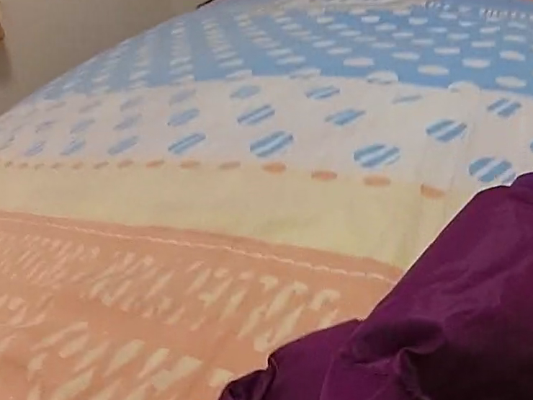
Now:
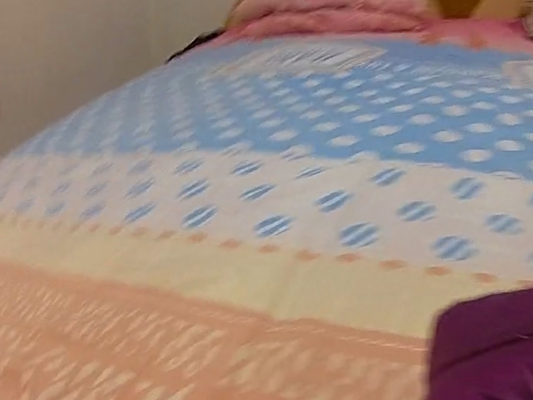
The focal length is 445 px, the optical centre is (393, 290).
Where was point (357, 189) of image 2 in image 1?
[469, 120]
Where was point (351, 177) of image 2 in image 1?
[457, 106]
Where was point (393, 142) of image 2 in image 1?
[491, 74]
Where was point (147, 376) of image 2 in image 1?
[226, 360]
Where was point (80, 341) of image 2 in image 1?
[114, 310]
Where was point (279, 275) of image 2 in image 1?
[401, 215]
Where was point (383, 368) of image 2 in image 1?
out of view
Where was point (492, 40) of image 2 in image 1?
out of view
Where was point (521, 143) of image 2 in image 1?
out of view
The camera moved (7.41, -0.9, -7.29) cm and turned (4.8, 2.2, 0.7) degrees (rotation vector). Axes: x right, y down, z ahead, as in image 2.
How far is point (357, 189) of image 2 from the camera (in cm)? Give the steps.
In image 1: (469, 120)
Lens distortion: too large to triangulate
Depth by eye ≈ 38.6 cm
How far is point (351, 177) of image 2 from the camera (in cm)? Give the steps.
In image 1: (457, 106)
Lens distortion: too large to triangulate
Depth by eye ≈ 40.2 cm
